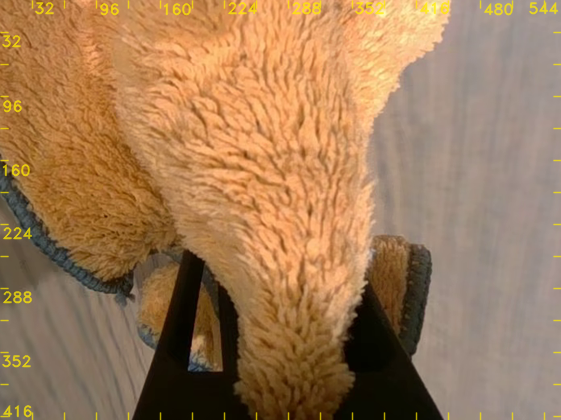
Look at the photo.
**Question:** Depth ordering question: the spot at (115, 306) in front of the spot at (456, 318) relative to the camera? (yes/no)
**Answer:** yes

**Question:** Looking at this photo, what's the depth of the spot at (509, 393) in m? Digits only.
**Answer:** 0.306

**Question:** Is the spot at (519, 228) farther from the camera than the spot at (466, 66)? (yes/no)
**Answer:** yes

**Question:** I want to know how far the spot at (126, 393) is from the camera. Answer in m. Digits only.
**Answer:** 0.218

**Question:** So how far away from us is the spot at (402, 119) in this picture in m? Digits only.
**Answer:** 0.196

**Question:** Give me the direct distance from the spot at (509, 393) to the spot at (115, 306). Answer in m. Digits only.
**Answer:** 0.233

